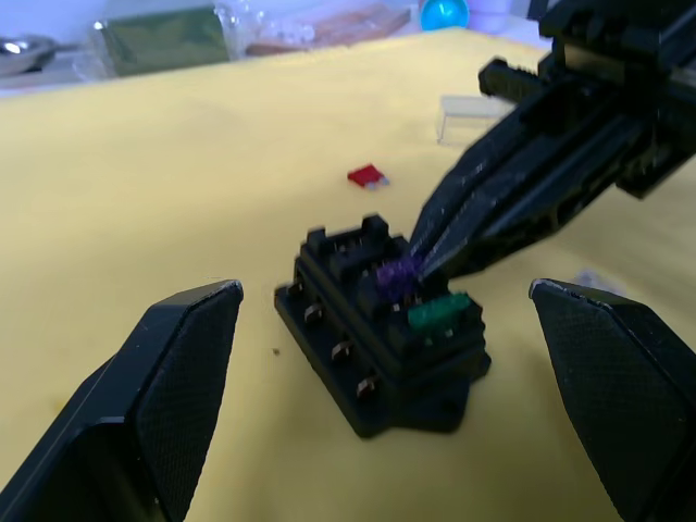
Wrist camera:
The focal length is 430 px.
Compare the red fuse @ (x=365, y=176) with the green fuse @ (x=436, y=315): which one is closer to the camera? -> Pretty sure it's the green fuse.
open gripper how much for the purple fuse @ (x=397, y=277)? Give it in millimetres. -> I'd estimate 13 mm.
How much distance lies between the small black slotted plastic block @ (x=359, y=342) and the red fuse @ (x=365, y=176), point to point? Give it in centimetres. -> Roughly 13.6 cm.
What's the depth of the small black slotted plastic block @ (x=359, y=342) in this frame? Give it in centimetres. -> It's roughly 13.2 cm from the lens.
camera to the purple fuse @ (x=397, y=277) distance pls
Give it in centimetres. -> Depth: 12.6 cm.
